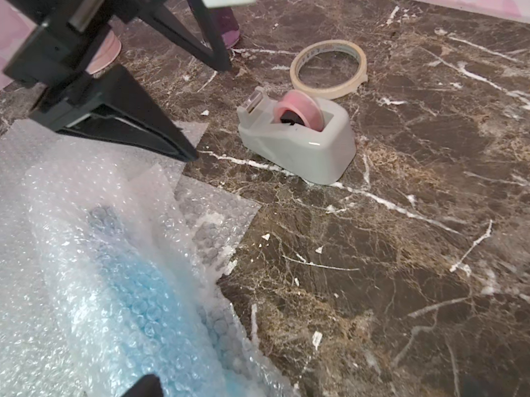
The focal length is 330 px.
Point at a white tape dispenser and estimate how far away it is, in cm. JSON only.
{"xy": [297, 132], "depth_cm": 29.1}
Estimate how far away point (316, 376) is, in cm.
23.6
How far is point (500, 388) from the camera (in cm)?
21.2
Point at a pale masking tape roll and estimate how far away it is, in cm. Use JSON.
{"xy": [346, 47], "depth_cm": 41.2}
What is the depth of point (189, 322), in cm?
22.6
